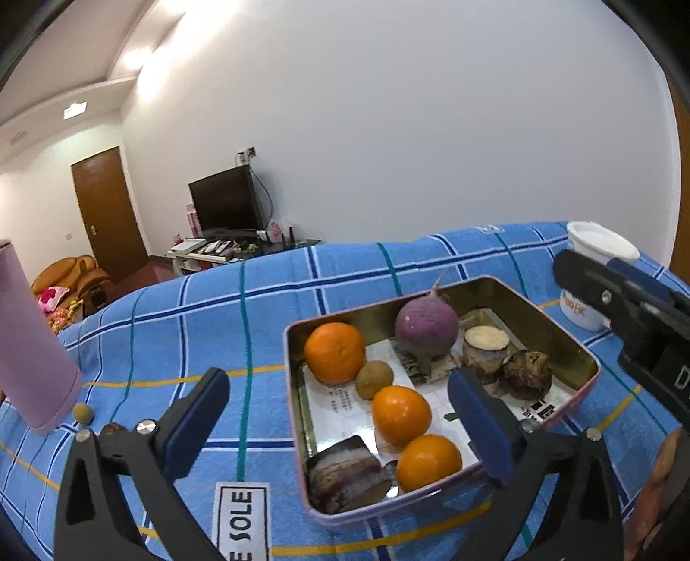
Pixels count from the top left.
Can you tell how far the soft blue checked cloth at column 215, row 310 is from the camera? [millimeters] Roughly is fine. 256 millimetres.
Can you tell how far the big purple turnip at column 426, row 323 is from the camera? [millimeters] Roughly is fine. 186 millimetres.
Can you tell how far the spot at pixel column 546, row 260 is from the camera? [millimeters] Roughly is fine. 262 millimetres.
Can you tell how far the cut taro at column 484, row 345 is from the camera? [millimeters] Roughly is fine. 163 millimetres.
